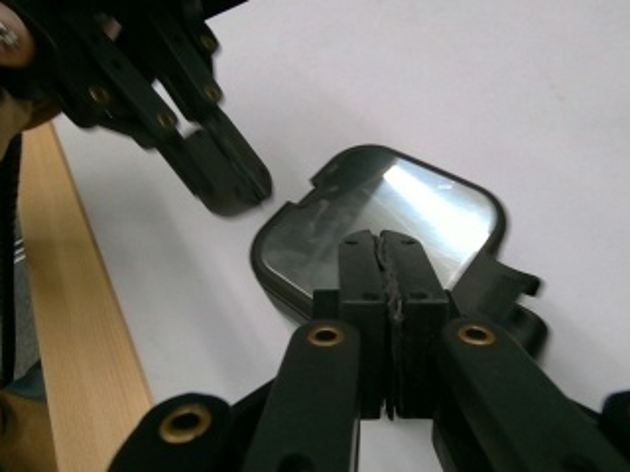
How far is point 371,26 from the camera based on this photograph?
39.2 centimetres

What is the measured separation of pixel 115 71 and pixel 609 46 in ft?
1.156

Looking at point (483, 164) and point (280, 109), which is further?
point (280, 109)

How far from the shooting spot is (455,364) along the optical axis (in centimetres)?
6.4

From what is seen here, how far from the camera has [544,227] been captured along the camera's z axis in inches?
9.26

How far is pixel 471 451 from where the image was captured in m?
0.062

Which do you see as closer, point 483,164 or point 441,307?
point 441,307

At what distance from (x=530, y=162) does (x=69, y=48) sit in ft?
0.821

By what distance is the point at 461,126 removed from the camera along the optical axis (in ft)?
0.964

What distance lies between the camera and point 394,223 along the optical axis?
0.466 feet

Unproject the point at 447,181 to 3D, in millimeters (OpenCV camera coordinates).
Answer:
(48, -19, 150)

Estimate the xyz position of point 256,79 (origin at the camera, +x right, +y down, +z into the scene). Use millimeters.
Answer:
(-49, -135, 372)

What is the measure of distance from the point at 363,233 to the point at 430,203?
0.123ft

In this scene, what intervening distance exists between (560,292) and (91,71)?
232 mm

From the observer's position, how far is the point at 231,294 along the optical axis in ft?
0.813

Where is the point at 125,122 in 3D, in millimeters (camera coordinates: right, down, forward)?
(-75, -45, 173)

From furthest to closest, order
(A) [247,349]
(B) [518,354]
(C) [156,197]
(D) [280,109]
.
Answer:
(D) [280,109], (C) [156,197], (A) [247,349], (B) [518,354]

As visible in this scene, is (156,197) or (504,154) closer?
(504,154)

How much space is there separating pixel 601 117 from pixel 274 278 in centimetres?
26.4

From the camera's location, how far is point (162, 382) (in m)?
0.224

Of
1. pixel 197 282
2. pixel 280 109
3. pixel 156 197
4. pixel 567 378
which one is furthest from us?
pixel 280 109

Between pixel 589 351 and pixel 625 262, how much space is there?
5.7cm

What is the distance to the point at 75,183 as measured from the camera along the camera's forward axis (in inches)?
13.03
